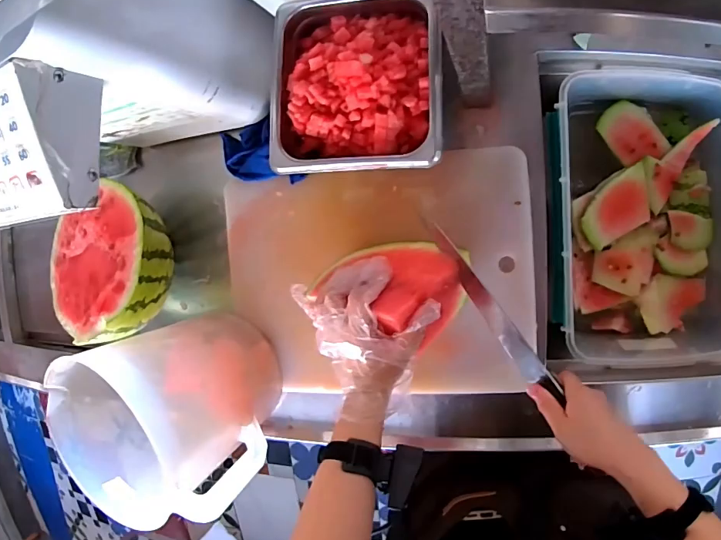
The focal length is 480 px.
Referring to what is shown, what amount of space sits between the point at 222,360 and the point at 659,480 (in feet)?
1.550

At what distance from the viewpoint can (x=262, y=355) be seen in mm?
584

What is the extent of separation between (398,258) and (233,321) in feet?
0.791

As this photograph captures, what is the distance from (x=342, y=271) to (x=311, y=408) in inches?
9.36

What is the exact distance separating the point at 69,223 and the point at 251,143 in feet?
0.922

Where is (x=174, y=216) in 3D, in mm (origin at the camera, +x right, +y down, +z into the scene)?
(-283, -81, 675)

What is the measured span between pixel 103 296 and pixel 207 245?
0.581 ft

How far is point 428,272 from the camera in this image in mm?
468

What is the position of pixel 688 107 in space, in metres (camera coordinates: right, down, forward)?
(0.472, -0.246, 0.542)

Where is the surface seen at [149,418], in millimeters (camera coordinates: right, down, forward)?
(-185, 124, 366)

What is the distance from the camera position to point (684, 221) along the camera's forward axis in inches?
21.67

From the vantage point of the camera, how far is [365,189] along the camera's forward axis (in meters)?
0.553

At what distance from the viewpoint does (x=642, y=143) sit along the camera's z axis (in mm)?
573

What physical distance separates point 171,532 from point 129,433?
1.663 m

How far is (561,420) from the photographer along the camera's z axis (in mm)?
393

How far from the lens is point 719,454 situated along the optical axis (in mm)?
1154

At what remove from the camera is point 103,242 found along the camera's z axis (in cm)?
52.5

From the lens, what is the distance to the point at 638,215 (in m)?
0.564
